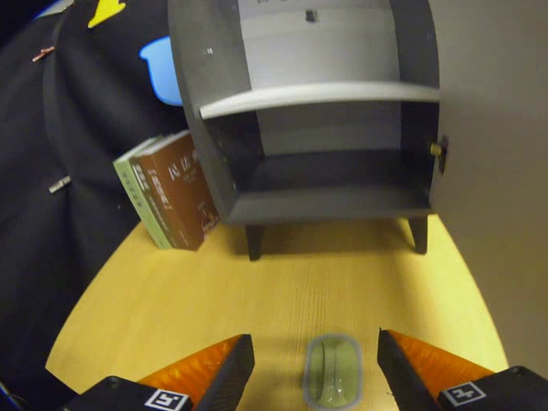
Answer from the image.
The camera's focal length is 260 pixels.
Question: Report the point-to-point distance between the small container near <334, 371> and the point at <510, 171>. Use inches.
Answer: ~14.5 inches

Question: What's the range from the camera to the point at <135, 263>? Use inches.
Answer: ~25.0 inches

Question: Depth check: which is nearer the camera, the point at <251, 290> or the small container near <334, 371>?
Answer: the small container near <334, 371>

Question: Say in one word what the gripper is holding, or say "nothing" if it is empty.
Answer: Nothing

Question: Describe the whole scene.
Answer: A grey cabinet with a pale shelf and an open door stands on a light wooden table, with brown and green books leaning beside it. Black fabric hangs on the left, with a blue item and a yellow arrow in front of it. A small, translucent greenish object lies on the table near two black and orange gripper fingers.

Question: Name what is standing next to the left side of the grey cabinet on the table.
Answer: Books

